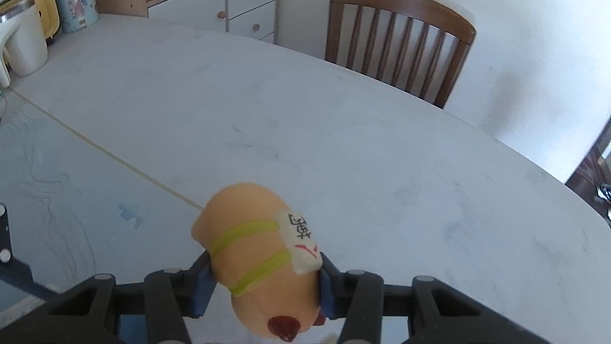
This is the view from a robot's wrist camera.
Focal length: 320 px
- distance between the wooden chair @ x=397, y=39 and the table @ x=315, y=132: 758 mm
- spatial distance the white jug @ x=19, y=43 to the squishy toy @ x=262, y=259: 578 mm
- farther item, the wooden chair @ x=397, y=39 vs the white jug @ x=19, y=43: The wooden chair
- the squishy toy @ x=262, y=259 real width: 39 mm
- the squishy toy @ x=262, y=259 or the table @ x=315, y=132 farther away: The table
